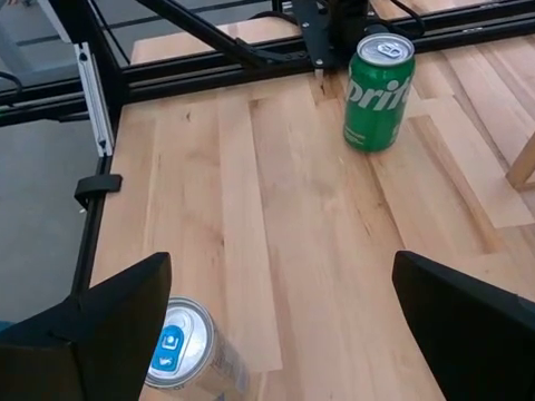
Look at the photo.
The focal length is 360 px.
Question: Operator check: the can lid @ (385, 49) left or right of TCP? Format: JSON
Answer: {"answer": "right"}

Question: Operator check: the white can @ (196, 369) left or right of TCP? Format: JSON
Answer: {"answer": "left"}

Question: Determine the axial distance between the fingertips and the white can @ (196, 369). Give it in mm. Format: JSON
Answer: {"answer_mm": 58}

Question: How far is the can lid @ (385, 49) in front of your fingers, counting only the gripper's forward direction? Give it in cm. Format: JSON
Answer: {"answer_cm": 29.3}

